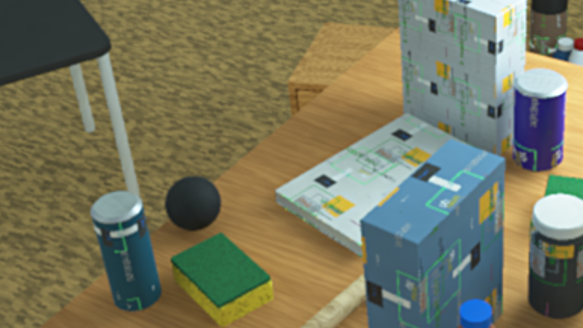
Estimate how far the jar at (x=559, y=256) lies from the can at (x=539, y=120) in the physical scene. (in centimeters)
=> Approx. 27 cm
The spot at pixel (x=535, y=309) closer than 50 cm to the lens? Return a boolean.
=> False
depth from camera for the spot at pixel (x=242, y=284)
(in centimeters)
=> Approx. 119 cm
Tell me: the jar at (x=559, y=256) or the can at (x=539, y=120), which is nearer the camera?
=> The jar
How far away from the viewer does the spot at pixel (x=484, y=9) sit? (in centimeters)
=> Approx. 128 cm
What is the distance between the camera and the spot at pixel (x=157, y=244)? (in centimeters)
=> Approx. 132 cm
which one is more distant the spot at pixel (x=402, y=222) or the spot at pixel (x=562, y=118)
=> The spot at pixel (x=562, y=118)
